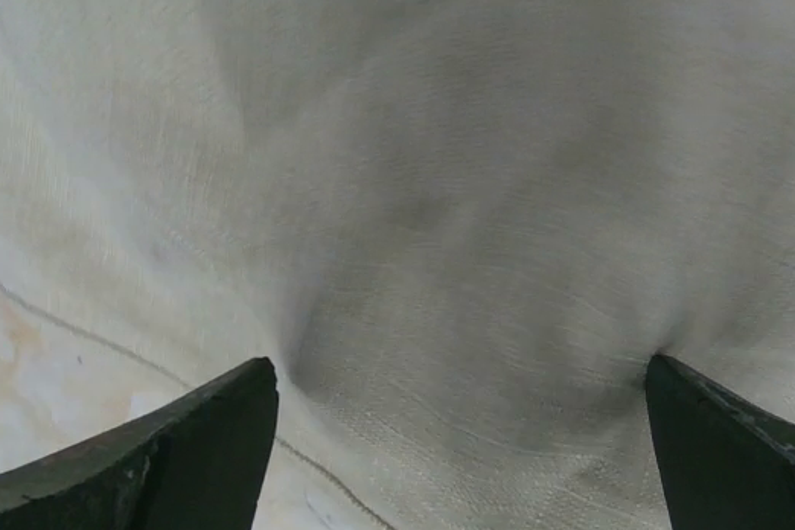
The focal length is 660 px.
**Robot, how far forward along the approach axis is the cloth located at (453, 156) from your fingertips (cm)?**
3.8 centimeters.

